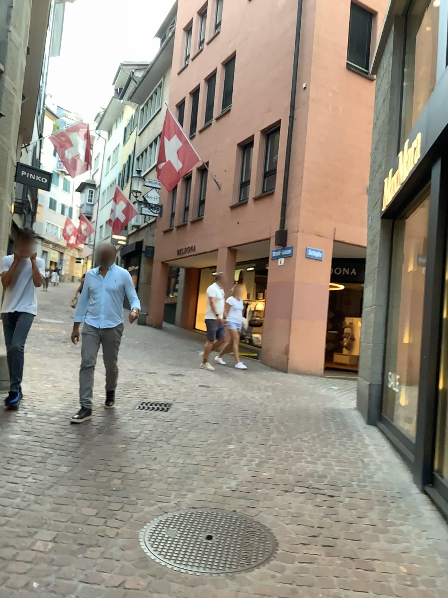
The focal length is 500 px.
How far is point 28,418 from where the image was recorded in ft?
15.1

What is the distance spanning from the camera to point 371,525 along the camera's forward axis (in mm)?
2910

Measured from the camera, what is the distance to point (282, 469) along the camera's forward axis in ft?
12.6

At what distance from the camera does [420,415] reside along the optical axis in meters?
3.53

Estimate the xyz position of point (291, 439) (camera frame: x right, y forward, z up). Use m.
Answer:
(0.65, 4.73, -1.39)

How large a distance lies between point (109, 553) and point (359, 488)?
1854 mm

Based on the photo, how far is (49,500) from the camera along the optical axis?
298 cm

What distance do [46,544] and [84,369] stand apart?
2354 millimetres

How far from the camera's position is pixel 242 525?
111 inches

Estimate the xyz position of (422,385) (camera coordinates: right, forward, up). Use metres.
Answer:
(1.39, 3.46, -0.65)

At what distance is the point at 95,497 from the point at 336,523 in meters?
1.46

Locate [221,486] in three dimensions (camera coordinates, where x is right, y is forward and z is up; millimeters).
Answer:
(-10, 3402, -1320)

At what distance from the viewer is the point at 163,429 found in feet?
15.3

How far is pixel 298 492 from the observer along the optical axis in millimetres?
3363

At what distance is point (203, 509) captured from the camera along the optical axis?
2998 millimetres
